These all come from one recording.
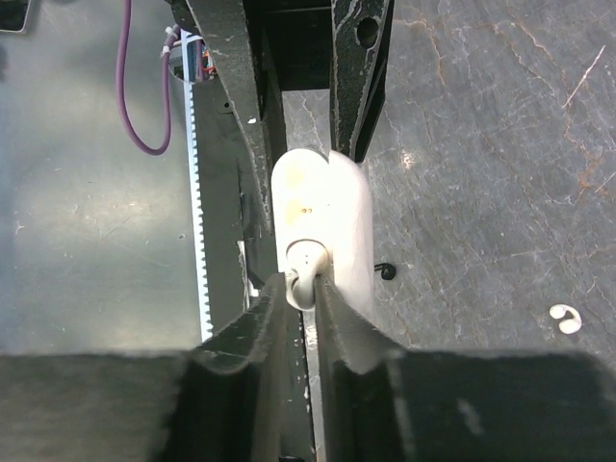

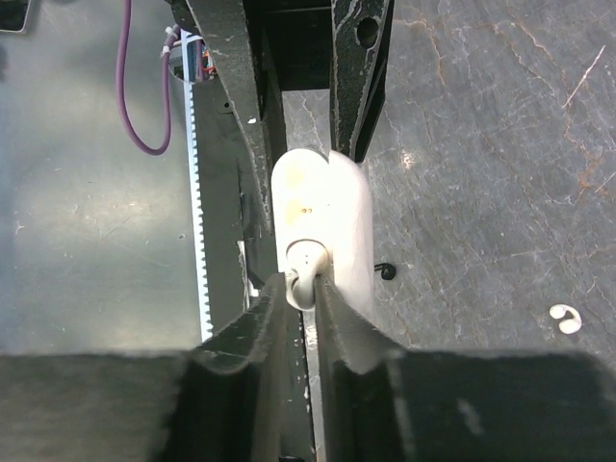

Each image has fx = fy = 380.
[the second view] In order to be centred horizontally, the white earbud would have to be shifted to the left.
